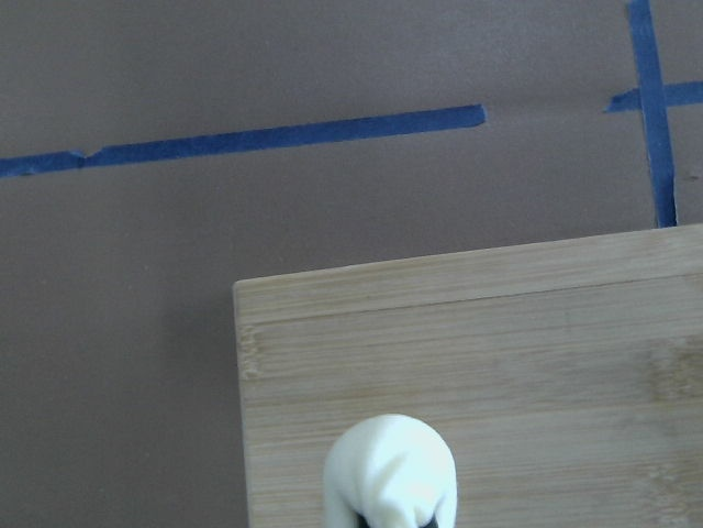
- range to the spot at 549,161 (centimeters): 22.7
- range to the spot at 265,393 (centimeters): 21.1
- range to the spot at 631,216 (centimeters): 22.0
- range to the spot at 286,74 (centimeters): 24.6
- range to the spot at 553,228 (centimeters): 22.3
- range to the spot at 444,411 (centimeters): 20.2
